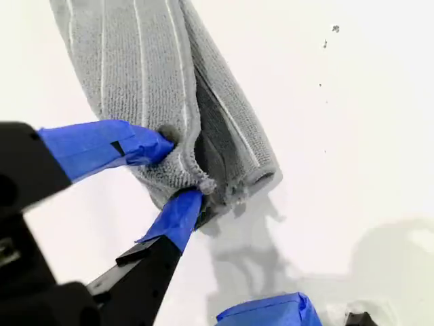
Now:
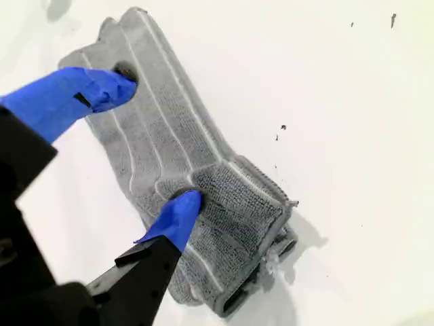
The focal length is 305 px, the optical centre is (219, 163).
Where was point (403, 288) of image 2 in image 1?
out of view
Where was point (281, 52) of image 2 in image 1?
out of view
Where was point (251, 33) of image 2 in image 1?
out of view
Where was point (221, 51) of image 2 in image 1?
out of view
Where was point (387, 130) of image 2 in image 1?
out of view
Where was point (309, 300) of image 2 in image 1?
[354, 234]
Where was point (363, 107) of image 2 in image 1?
out of view
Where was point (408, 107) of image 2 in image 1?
out of view
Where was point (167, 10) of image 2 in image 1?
out of view
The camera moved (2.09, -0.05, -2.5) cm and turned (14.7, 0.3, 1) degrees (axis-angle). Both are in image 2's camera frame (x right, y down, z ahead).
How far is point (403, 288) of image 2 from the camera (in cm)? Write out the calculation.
Match in image 1: out of view, so can't triangulate
Estimated depth ≈ 15.1 cm
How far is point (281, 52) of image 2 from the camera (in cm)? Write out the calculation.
Match in image 1: out of view, so can't triangulate
Estimated depth ≈ 21.0 cm
